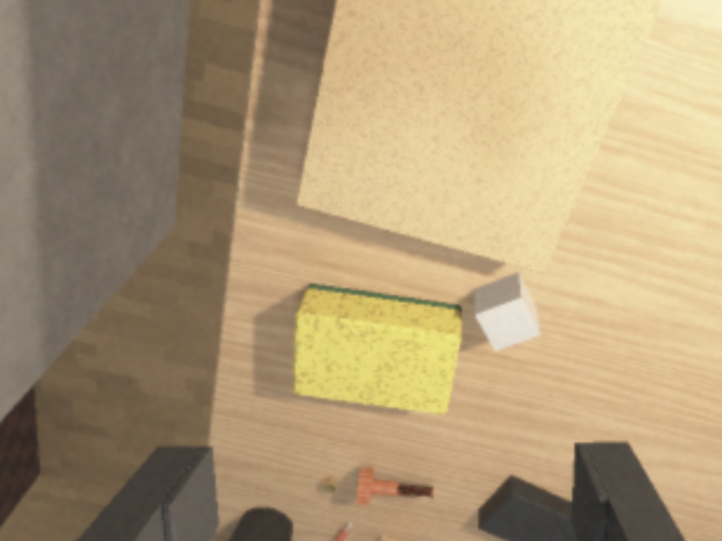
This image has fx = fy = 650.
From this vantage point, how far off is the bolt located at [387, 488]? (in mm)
Approx. 522mm.
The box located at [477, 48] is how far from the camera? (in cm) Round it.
Approx. 31cm.
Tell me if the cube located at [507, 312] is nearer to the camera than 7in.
No.
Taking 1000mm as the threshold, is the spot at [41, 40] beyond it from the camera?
No.
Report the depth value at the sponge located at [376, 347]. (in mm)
Approx. 426mm.
